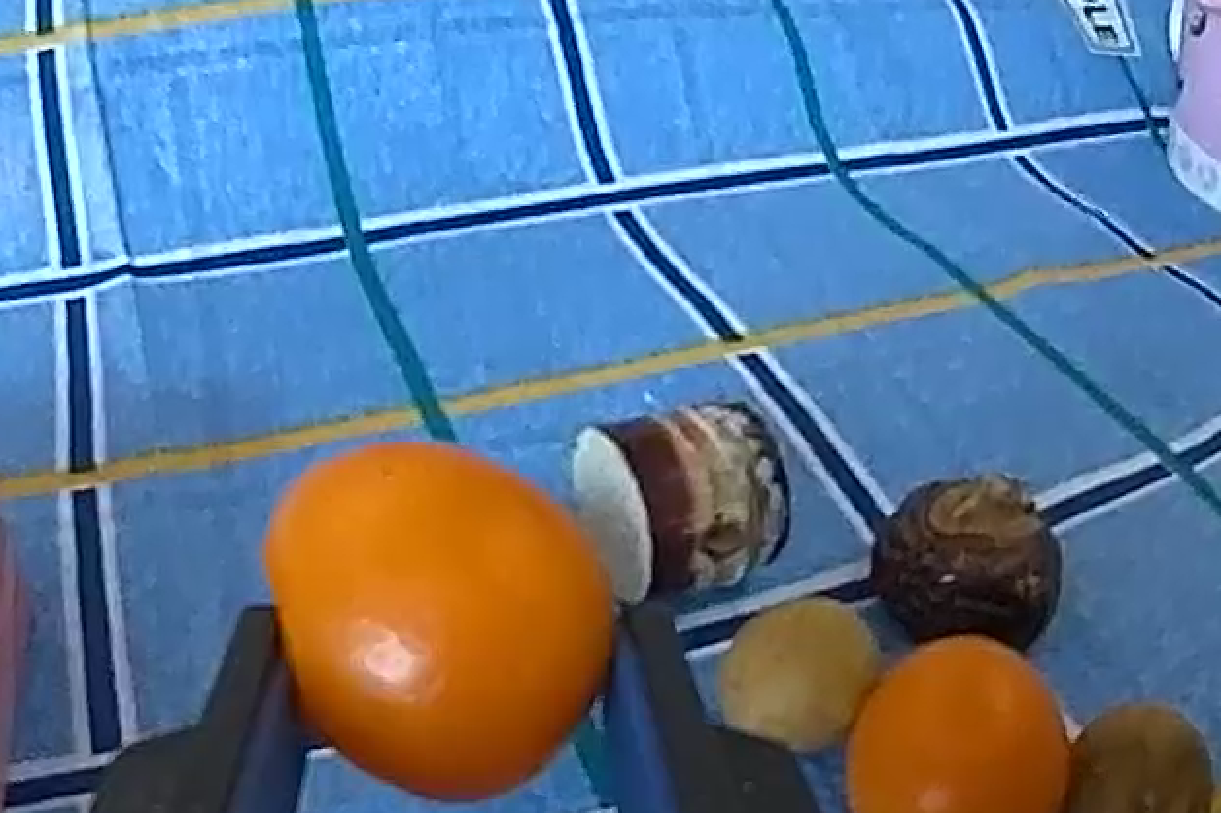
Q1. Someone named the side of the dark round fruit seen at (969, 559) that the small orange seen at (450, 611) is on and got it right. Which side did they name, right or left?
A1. left

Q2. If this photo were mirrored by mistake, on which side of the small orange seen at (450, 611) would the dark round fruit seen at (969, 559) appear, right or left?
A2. left

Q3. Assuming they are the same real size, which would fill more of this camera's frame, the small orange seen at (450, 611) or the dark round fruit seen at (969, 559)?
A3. the small orange

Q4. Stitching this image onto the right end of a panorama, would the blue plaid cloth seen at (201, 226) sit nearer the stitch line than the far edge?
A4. yes

